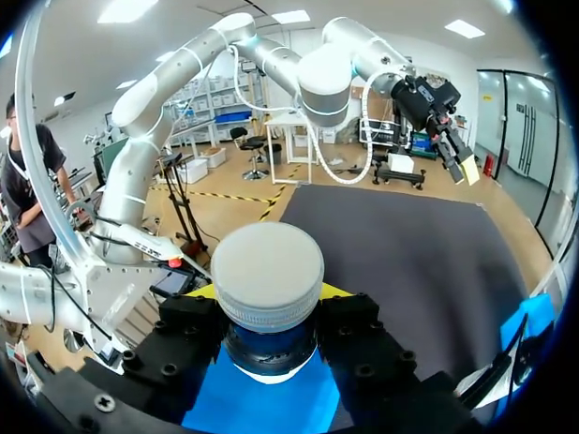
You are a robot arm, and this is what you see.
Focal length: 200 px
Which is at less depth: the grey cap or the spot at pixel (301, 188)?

grey cap

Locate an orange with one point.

Orange not visible

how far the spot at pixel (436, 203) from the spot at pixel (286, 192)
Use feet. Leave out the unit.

5.8

